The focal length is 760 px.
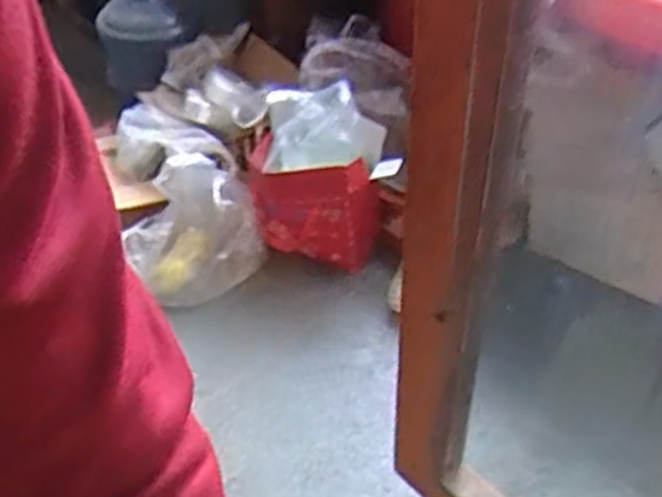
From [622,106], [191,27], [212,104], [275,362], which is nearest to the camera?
[622,106]

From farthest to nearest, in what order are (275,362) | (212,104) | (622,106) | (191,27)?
(191,27)
(212,104)
(275,362)
(622,106)

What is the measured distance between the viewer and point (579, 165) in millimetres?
1382

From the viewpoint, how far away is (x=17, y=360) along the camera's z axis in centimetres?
23.2

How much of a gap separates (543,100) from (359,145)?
0.36m

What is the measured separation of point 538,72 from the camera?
1.34 metres

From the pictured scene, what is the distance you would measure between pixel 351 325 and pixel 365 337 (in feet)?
0.14

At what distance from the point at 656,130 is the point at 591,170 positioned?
184mm

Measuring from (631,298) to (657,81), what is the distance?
479mm

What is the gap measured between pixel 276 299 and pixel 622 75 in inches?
31.27

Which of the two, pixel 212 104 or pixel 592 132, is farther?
pixel 212 104

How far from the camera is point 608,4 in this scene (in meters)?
1.14

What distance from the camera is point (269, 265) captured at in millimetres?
1628

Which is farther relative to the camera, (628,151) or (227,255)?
(227,255)

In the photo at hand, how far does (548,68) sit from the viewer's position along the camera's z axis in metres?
1.31

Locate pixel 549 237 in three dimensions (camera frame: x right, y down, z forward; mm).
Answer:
(453, -24, 1555)

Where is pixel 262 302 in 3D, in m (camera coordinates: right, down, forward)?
(-0.143, 0.112, 1.583)

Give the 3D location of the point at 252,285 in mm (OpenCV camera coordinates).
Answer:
(-165, 77, 1601)

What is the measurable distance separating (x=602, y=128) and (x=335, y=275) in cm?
62.1

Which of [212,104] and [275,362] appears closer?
[275,362]

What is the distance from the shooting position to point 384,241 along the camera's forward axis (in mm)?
1716

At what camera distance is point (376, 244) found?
1.73 meters

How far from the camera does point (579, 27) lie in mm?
1219
